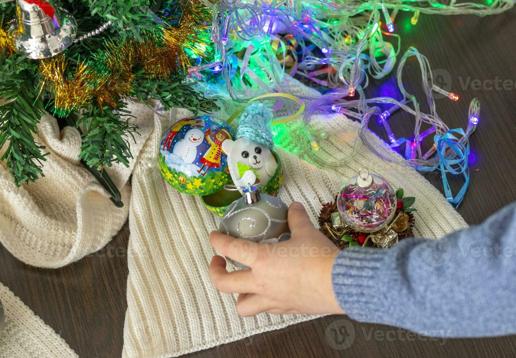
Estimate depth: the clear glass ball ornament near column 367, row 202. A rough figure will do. Maybe 0.63 metres.
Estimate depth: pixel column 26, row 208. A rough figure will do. Maybe 0.70 metres.
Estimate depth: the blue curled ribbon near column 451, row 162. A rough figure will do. Maybe 0.70 metres.
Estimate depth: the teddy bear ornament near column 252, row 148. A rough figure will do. Maybe 0.66 metres.
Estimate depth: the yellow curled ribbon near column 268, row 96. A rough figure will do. Maybe 0.74 metres.
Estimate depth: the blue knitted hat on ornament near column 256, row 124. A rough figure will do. Maybe 0.68 metres.
